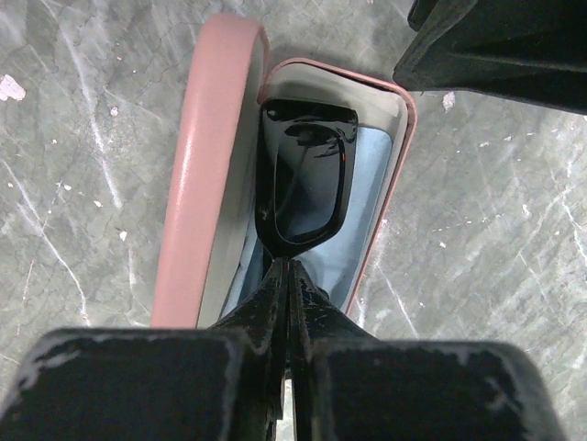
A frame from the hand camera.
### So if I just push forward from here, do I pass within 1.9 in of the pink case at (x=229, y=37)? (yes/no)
no

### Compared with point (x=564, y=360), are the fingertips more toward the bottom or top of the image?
top

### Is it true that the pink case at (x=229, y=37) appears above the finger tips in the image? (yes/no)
yes

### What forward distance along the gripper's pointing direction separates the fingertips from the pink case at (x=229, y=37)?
1.2 cm

